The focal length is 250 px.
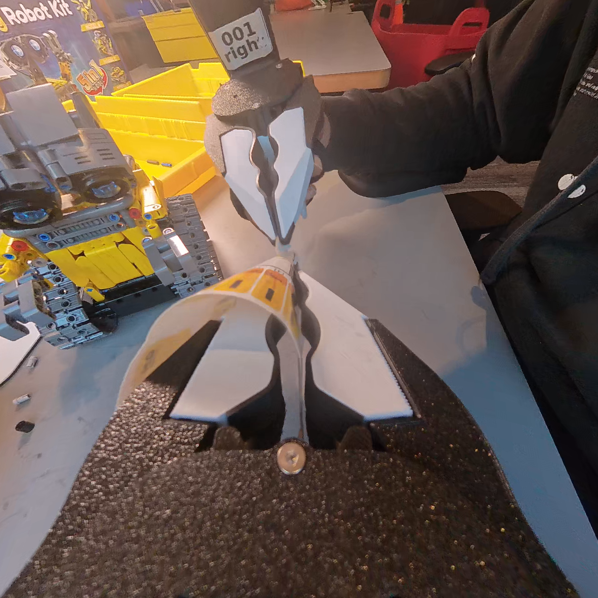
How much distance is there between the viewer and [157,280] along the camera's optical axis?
244 millimetres

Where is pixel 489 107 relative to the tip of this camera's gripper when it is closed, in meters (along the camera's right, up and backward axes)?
(0.204, 0.191, -0.116)

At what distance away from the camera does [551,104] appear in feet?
0.798

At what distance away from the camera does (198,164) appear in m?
0.378

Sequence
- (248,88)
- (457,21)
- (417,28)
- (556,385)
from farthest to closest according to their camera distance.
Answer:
(417,28) > (457,21) > (248,88) > (556,385)

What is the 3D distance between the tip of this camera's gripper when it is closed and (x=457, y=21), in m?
1.088

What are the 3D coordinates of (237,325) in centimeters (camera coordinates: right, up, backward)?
(-2.3, -1.0, -9.4)

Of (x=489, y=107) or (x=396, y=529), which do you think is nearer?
(x=396, y=529)

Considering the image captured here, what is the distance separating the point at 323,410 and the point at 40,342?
324mm

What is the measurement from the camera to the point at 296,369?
0.697 feet

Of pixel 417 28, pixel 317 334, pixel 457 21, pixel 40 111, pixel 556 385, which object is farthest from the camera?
pixel 417 28

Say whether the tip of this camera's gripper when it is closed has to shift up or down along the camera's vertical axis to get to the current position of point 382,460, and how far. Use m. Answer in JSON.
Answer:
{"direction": "down", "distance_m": 0.048}

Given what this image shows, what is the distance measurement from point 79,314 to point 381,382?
0.849 feet

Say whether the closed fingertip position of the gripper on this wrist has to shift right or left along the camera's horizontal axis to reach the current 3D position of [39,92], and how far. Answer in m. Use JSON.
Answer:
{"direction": "left", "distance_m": 0.148}

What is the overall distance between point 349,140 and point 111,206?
24.4 centimetres

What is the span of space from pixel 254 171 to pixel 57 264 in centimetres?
17.6

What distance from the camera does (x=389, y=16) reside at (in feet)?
3.288

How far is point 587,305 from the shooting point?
154 mm

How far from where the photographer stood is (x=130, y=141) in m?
0.476

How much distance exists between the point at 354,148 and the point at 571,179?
0.194m

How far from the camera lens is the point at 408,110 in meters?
0.276

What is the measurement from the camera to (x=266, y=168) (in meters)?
0.199

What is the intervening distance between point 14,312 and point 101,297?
84 mm

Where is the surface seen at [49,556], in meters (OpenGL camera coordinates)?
(-0.041, -0.043, -0.042)

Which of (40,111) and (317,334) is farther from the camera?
(40,111)

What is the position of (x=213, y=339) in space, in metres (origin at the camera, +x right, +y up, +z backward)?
(-0.030, -0.014, -0.087)

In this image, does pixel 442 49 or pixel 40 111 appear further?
pixel 442 49
